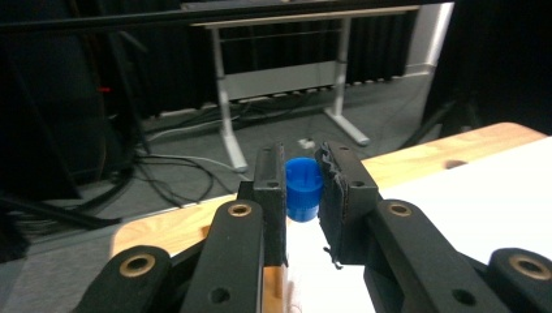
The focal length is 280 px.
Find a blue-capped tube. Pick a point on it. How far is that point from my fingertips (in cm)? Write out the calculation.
Where the fingertips would meet: at (300, 175), depth: about 11.4 cm
Blue-capped tube: at (302, 189), depth: about 9.1 cm
Forward = object depth - fingertip depth = 9.1 - 11.4 = -2.3 cm
Right of the fingertips: about -0.1 cm
Down from the fingertips: about 0.3 cm
Straight-line distance = sqrt(forward^2 + right^2 + down^2) = sqrt((-2.3)^2 + (-0.1)^2 + 0.3^2) = 2.3 cm
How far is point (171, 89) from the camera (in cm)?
194.1
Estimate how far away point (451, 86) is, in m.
1.38
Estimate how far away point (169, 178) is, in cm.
145.1
